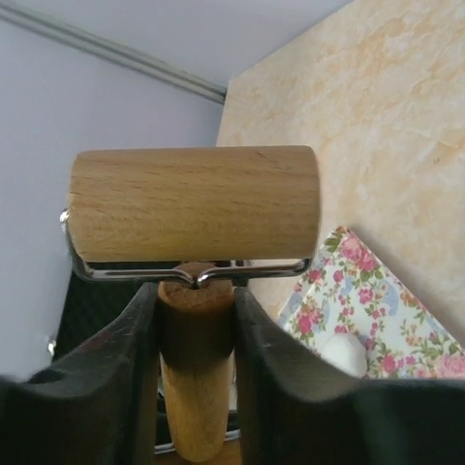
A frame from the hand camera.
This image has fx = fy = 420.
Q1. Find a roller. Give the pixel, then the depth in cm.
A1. (191, 214), 10.4 centimeters

